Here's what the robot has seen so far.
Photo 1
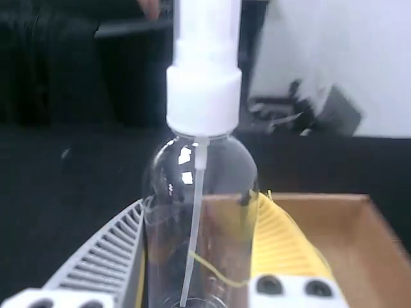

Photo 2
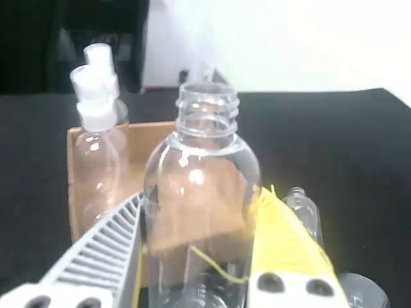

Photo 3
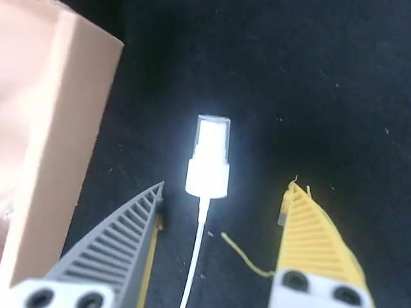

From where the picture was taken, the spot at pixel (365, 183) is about 17 cm away.
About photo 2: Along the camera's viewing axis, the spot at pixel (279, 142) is 48 cm out.
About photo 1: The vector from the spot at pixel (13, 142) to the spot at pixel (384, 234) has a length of 43 cm.
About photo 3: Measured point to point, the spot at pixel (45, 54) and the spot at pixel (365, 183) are 21 cm apart.
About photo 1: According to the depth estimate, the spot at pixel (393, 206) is 34 cm from the camera.
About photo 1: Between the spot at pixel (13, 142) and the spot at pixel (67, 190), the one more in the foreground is the spot at pixel (67, 190).
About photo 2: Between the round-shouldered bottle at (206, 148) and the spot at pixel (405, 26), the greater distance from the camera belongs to the spot at pixel (405, 26).
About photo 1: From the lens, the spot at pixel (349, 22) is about 121 cm away.
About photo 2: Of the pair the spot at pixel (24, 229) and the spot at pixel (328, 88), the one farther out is the spot at pixel (328, 88).
